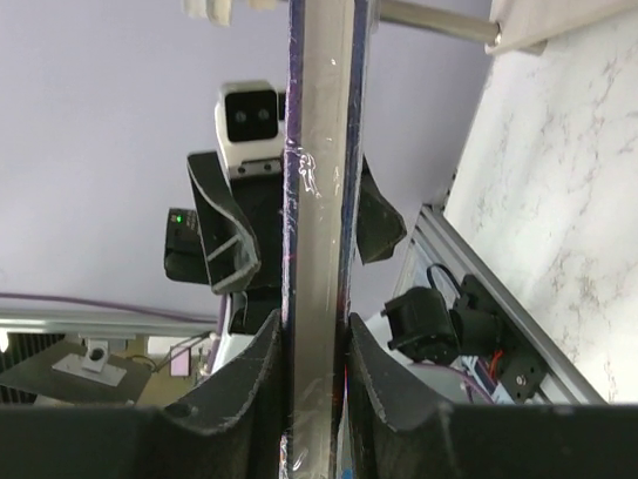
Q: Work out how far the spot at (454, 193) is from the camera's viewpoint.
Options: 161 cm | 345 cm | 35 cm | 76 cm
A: 76 cm
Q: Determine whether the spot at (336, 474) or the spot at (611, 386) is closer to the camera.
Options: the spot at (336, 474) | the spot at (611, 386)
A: the spot at (336, 474)
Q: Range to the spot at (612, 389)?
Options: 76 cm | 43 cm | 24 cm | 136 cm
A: 43 cm
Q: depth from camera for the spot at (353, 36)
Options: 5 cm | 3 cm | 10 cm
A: 10 cm
